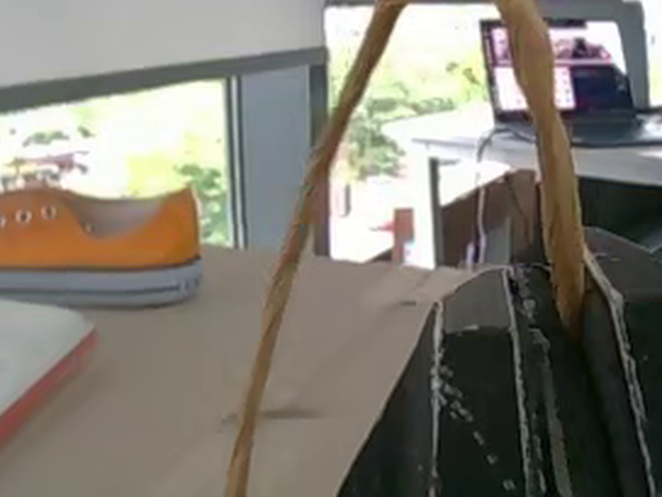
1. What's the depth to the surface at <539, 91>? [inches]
3.2
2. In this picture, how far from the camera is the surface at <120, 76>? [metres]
1.227
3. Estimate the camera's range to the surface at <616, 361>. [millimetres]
68
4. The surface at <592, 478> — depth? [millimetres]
62
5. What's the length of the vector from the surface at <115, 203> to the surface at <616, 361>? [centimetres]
69.5
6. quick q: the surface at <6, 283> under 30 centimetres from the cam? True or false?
False
